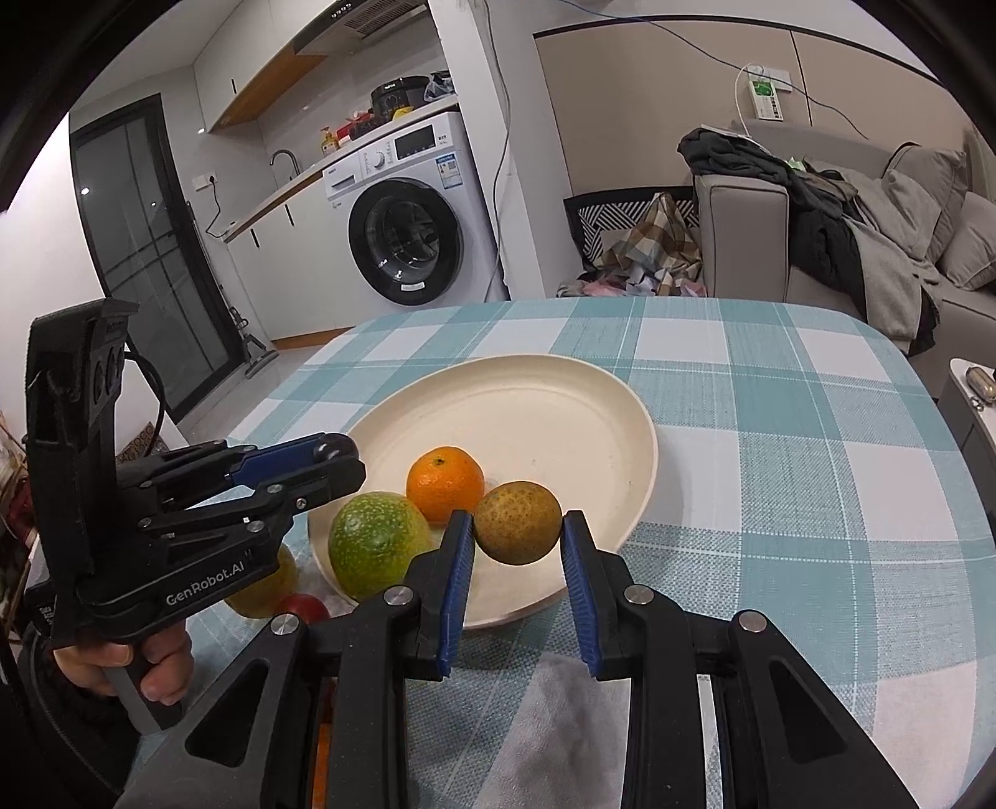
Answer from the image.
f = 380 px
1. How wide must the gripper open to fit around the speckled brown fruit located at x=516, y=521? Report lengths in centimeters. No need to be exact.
It measures about 3 cm.
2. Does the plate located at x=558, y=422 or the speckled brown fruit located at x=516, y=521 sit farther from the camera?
My answer is the plate.
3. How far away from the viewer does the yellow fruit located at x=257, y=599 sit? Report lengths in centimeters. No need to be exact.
15 cm or so.
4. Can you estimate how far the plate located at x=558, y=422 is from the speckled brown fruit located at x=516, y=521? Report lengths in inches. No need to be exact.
Looks like 5 in.
